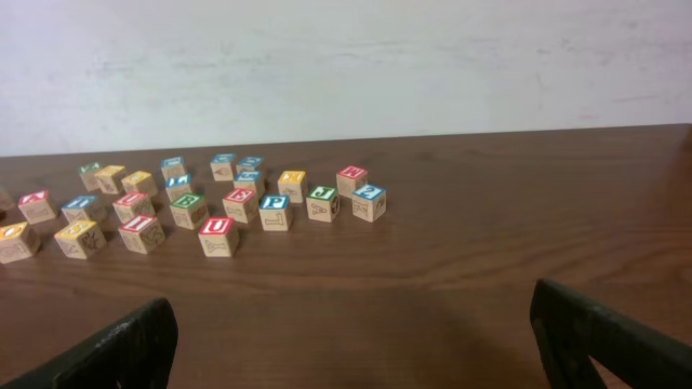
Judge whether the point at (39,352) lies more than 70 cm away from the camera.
Nope.
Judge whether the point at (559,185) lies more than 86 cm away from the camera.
Nope.
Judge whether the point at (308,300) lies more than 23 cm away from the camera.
Yep.
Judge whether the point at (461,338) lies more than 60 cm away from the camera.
Nope.
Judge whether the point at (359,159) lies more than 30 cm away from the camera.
Yep.
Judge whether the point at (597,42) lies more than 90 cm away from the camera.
Nope.
